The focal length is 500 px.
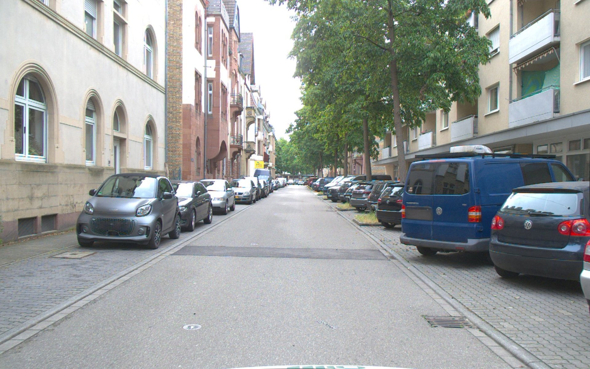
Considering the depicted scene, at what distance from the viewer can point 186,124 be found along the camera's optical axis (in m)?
29.0

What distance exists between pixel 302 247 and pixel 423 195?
317cm

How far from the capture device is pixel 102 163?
15729mm

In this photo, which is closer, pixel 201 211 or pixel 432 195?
pixel 432 195

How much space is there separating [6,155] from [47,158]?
2135 mm

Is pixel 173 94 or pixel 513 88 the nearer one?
pixel 513 88

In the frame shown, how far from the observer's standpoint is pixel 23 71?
11.2 m

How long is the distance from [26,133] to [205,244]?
6.30 m

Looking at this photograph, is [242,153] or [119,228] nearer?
[119,228]

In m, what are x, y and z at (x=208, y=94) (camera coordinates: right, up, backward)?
(-6.14, 5.55, -33.25)

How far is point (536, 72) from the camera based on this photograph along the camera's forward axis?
22.7 meters

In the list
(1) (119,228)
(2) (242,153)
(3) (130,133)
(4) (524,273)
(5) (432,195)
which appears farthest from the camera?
(2) (242,153)

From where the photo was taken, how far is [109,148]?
16381mm

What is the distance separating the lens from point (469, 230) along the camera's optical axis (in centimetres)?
878

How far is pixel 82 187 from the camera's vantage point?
14.1m

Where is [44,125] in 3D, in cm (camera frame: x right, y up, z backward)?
(-647, 135, -1259)

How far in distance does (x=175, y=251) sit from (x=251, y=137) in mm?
61579

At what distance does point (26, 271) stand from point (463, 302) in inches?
259

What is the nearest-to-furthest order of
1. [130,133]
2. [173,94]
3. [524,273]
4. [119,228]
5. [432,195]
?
[524,273] → [432,195] → [119,228] → [130,133] → [173,94]

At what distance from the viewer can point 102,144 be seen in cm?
1576

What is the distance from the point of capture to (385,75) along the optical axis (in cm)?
2172

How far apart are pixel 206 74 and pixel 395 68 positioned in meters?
17.3

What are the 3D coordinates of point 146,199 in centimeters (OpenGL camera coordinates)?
(-329, -37, -1065)
